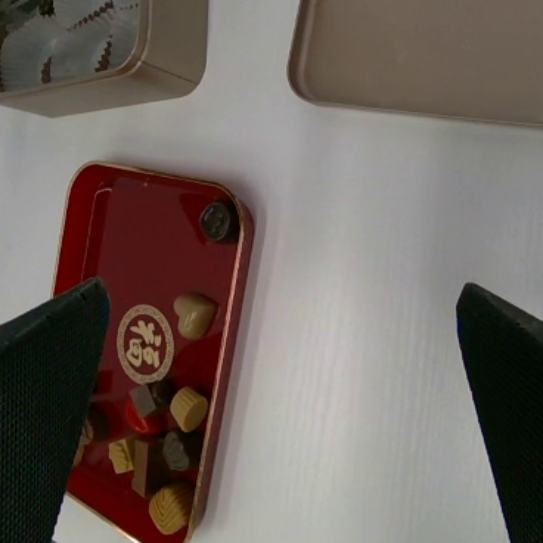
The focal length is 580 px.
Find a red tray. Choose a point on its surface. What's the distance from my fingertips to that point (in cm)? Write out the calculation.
Where the fingertips would meet: at (280, 295), depth ≈ 14.9 cm
Red tray: at (133, 233), depth ≈ 41.3 cm
Forward = object depth - fingertip depth = 41.3 - 14.9 = 26.4 cm
Right of the fingertips ≈ -11.0 cm
Down from the fingertips ≈ -1.2 cm
Straight-line distance = √(forward² + right² + down²) = √(26.4² + (-11.0)² + (-1.2)²) = 28.6 cm
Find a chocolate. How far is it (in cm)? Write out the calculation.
Position in the image: (182, 447)
Edge pixels: (177, 472), (185, 434)
Apparent span = √((185 - 177)² + (472 - 434)²) = 39 px
True span ≈ 2.3 cm
Distance = focal length × true span / apparent span = 580 × 2.3 / 39 = 34.2 cm
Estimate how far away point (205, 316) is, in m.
0.365
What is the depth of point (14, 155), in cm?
50.0
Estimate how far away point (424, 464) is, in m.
0.296
